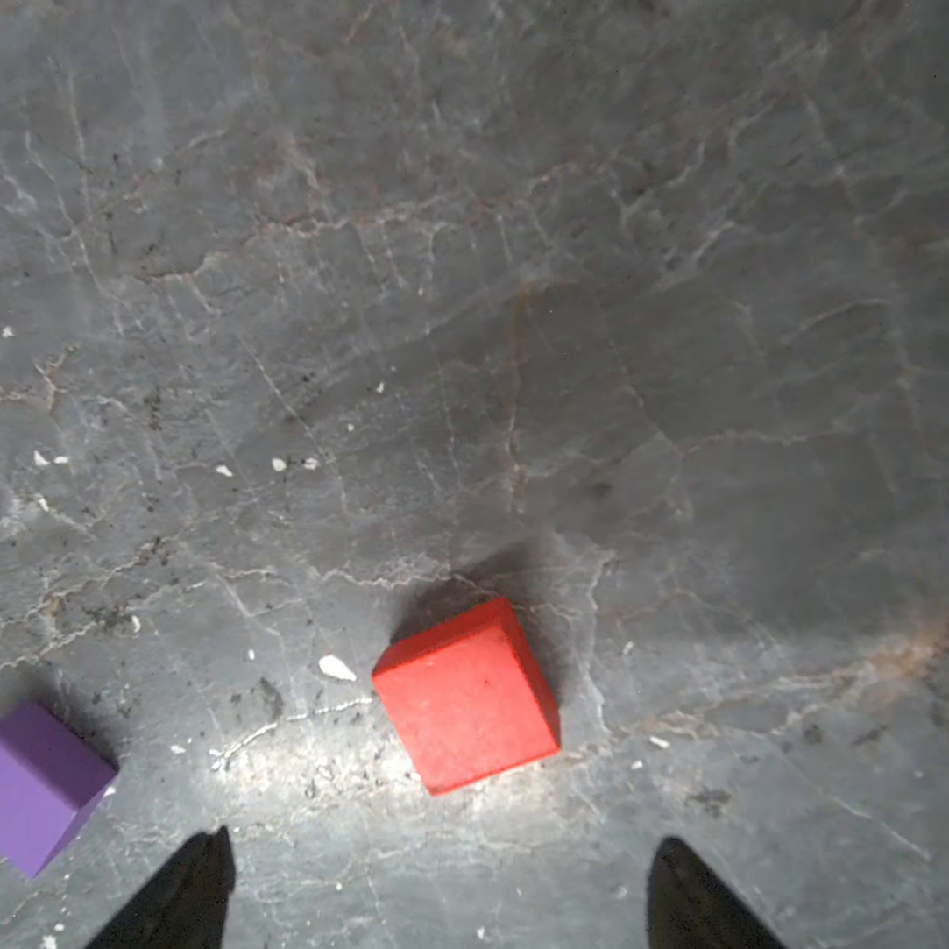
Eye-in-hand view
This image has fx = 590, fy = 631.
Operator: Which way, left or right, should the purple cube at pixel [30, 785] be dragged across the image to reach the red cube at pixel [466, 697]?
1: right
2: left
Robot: 1
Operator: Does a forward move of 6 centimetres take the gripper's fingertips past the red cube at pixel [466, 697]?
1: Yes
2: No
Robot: 1
